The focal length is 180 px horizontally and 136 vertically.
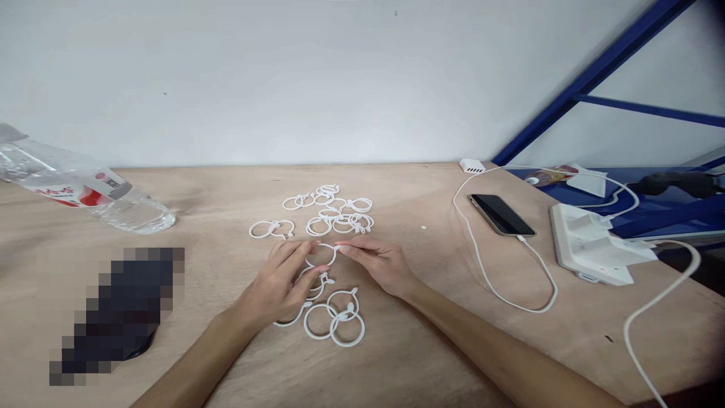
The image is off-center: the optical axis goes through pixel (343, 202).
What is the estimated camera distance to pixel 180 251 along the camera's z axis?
257 mm

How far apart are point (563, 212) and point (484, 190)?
155mm

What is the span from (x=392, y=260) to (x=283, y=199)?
289 mm

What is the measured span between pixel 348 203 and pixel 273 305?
0.263m

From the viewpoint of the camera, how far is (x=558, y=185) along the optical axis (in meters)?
0.638

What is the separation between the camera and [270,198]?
16.05 inches

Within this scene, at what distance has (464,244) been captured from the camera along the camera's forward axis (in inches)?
13.30

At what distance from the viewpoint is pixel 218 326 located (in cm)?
18.9

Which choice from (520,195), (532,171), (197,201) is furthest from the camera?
(532,171)

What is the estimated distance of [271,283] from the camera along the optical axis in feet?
0.631

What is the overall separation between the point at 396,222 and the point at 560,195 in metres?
0.718

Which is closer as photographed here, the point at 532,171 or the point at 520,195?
the point at 520,195

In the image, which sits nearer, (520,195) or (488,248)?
(488,248)

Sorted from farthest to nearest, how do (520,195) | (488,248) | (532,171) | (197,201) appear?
(532,171), (520,195), (197,201), (488,248)

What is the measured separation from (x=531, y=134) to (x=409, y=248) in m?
0.617

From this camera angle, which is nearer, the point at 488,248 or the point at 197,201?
the point at 488,248

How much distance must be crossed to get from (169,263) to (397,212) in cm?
41.5

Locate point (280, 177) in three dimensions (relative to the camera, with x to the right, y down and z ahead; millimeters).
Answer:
(-168, -87, 468)

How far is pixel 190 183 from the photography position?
0.431 m

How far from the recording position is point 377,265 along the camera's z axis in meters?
0.222

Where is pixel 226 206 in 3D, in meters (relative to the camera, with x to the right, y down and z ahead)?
(-0.253, 0.011, 0.382)

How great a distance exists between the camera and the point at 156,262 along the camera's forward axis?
0.272 m

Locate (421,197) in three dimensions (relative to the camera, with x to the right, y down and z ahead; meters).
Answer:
(0.198, -0.016, 0.440)
